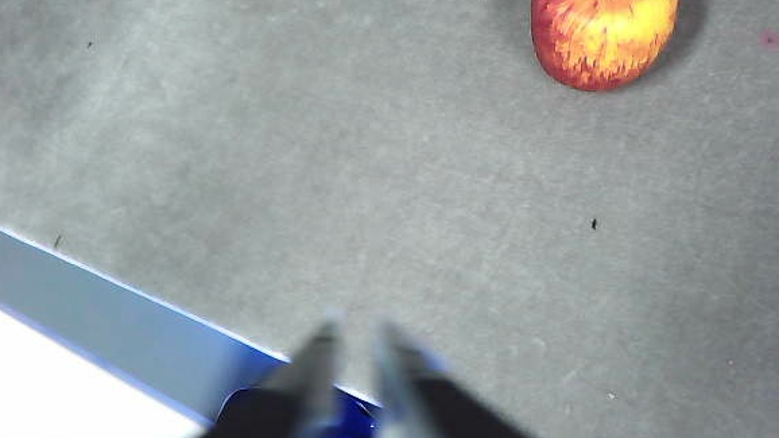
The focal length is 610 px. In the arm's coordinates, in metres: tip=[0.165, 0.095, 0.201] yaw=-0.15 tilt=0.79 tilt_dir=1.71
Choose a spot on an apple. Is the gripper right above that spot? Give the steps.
Apple: pixel (604, 7)
Where the gripper would land: (463, 404)
Gap right in the image ≈ 0.084 m
Gap up in the image ≈ 0.169 m
Image right, in the arm's axes = (cos(yaw), sin(yaw)) = (cos(-0.15), sin(-0.15)) = (0.989, -0.149)
Image up, in the arm's axes = (-sin(yaw), cos(yaw)) = (0.149, 0.989)
Move = gap right × image right + gap up × image up = 0.084 × (0.989, -0.149) + 0.169 × (0.149, 0.989) = (0.108, 0.155) m
Target = tip + move = (0.165, 0.095) + (0.108, 0.155) = (0.273, 0.250) m
Distance to move = √(0.108² + 0.155²) = 0.189 m
Lined up (within 0.02 m)? 0.189 ≥ 0.02, so no
